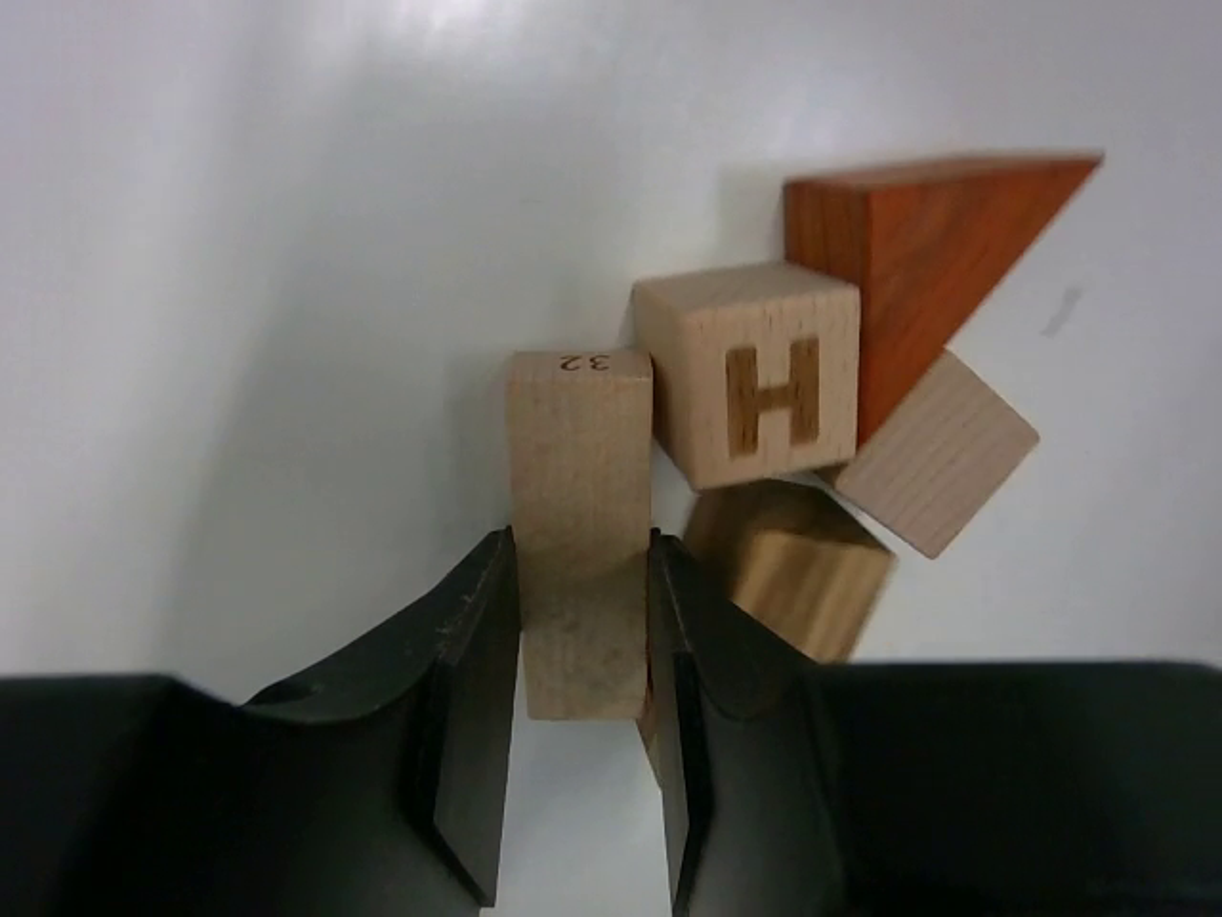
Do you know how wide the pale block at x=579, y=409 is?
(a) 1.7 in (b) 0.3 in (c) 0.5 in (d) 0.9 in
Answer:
(d) 0.9 in
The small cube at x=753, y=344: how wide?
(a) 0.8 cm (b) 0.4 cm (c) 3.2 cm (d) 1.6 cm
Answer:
(c) 3.2 cm
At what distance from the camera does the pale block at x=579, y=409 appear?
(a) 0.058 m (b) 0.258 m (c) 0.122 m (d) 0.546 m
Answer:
(c) 0.122 m
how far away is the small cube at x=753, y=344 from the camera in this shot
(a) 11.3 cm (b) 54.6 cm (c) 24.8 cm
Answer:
(a) 11.3 cm
